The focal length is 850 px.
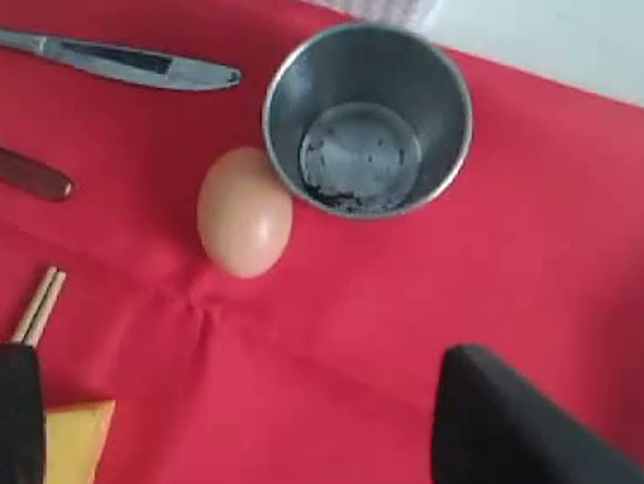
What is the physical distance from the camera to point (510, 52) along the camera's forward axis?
40.6cm

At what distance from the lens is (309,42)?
12.63 inches

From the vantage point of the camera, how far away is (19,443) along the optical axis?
0.105m

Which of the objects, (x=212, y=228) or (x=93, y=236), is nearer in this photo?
(x=212, y=228)

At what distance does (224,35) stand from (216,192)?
87mm

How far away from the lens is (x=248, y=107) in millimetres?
400

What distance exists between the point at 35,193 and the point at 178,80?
0.087 metres

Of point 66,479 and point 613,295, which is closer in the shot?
point 66,479

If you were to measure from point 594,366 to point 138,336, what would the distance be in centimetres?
19.9

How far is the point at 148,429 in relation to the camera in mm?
385

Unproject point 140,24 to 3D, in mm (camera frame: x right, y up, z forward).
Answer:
(-88, 106, 402)

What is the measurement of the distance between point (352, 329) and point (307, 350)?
0.022m

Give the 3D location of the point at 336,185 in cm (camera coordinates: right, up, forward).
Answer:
(0.7, 2.6, 39.4)

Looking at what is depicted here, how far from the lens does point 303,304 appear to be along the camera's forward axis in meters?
0.389

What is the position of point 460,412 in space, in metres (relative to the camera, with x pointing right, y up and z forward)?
(0.017, -0.021, 0.112)

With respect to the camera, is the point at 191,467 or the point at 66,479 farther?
the point at 191,467

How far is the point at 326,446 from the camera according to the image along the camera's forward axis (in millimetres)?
383

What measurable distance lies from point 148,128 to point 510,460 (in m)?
0.329

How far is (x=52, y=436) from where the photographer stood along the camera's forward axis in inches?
13.92

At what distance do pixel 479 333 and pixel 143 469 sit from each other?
16.0 centimetres

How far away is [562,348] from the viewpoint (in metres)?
0.384
